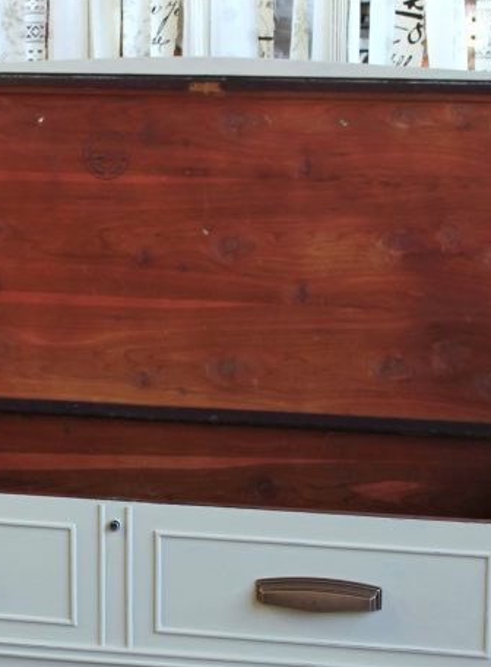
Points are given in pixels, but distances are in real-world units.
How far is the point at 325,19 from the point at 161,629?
1.05m

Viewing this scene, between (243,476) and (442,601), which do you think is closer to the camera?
(442,601)

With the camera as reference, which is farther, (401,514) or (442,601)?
(401,514)

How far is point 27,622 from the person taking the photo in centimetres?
197

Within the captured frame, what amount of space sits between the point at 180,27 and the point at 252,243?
1.79 ft

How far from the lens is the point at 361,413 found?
2.23 meters

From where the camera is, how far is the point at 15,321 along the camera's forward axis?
230 cm

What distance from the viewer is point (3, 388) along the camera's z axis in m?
2.31

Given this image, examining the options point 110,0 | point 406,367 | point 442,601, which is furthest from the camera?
point 110,0

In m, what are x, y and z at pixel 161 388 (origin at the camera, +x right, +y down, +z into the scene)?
(-0.11, 0.07, 2.27)

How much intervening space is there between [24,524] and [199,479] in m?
0.43

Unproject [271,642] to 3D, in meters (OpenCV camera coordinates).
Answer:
(0.03, 0.34, 1.91)

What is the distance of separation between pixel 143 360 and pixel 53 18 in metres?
0.66

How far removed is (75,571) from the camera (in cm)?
194

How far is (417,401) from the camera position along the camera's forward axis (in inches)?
87.0

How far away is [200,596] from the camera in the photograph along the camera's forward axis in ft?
6.31

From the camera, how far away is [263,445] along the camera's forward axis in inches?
90.1

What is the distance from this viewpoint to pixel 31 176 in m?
2.28

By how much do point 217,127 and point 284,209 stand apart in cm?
13

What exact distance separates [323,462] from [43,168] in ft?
1.74

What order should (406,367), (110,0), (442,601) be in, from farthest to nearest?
(110,0) → (406,367) → (442,601)

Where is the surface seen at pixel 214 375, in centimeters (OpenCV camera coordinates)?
(-4, 5, 226)
